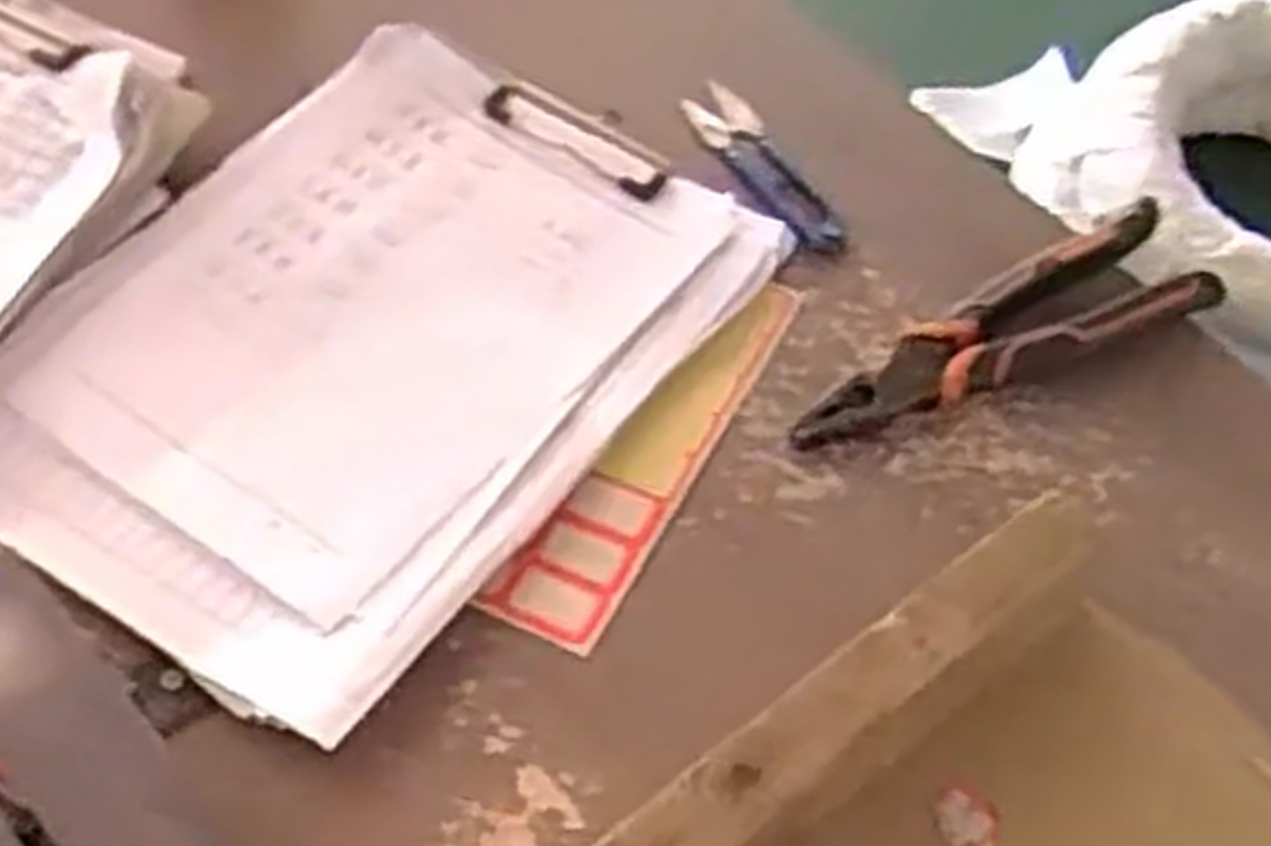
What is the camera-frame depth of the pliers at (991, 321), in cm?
69.8
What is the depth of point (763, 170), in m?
0.76
